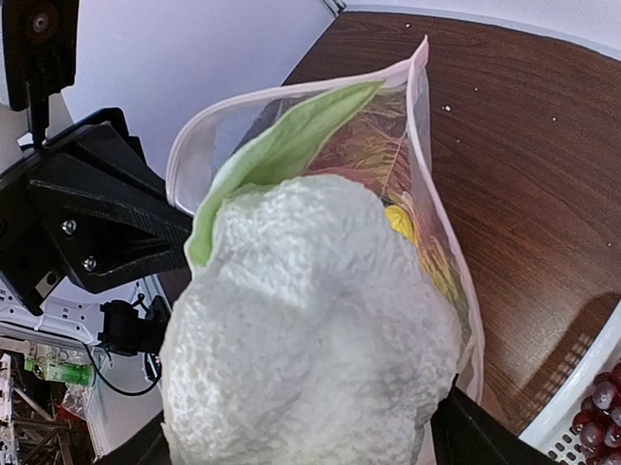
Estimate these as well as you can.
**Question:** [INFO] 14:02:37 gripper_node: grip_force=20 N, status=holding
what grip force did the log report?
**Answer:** The log reported a grip force of 20 N.

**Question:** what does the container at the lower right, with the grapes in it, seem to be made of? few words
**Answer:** White plastic

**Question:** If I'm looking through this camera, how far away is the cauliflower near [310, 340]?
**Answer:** Roughly 6.8 centimetres

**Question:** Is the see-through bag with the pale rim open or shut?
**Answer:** The bag is open at the top.

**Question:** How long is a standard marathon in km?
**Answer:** A standard marathon is about 42.2 km long.

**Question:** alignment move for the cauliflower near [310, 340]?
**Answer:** 0.3 centimetres to the left, 3.8 centimetres up

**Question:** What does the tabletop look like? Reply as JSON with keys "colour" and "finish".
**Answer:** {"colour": "dark brown", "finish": "wood grain"}

